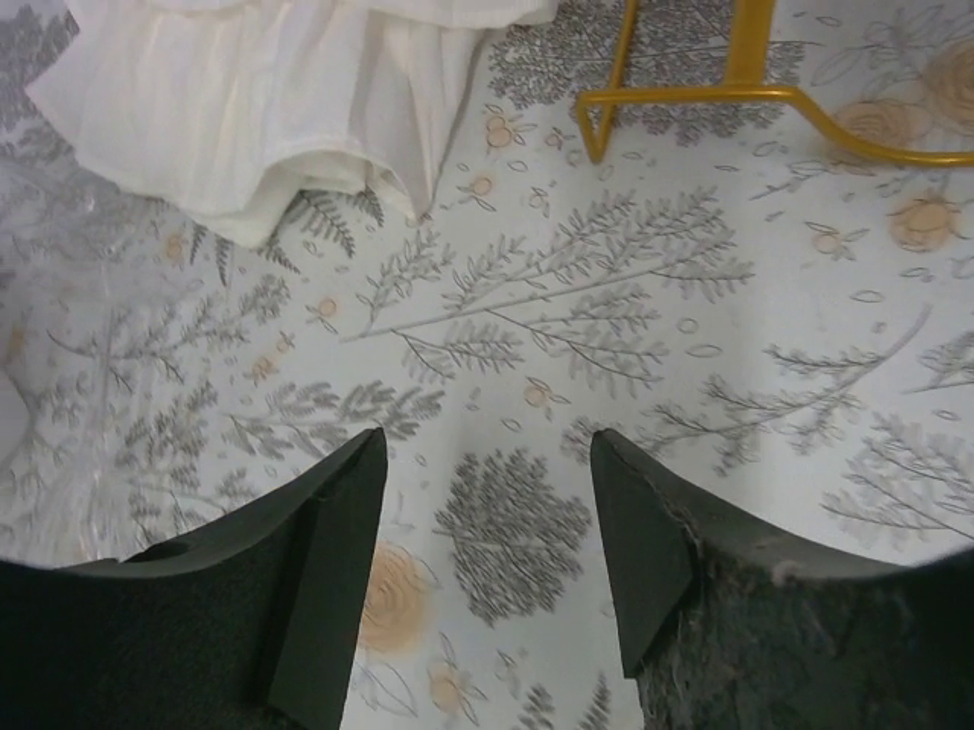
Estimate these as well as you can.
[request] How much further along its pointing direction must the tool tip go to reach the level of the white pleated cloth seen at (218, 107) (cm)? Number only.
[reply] 19.7
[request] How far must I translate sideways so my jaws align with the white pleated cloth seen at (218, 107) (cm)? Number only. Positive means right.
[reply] -13.2
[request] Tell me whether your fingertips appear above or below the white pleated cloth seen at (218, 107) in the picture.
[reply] below
